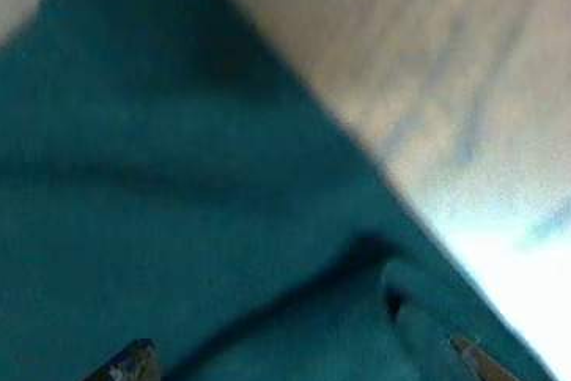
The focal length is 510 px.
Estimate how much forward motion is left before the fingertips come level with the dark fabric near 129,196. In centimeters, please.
10.6 centimeters
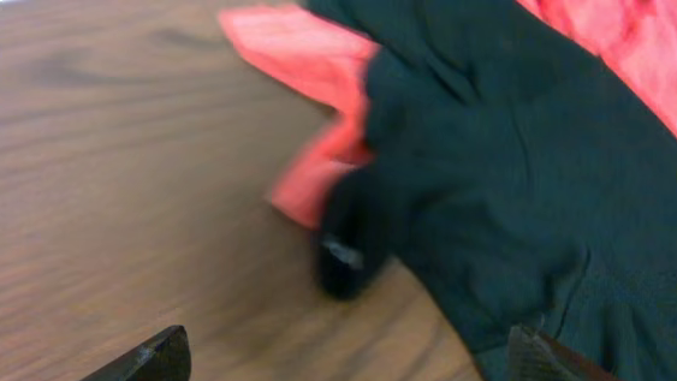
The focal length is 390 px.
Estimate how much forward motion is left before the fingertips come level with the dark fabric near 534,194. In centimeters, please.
13.5 centimeters
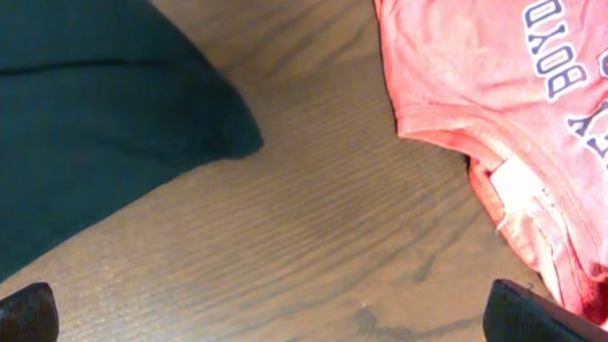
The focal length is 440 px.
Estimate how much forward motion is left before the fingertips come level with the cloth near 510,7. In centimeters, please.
31.7 centimeters
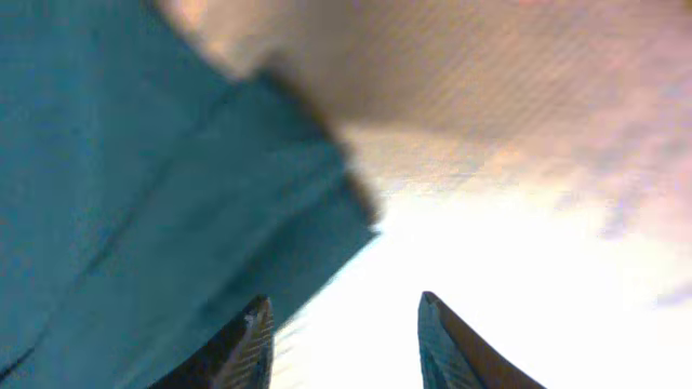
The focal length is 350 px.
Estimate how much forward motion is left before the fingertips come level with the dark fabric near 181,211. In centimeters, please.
10.2 centimeters
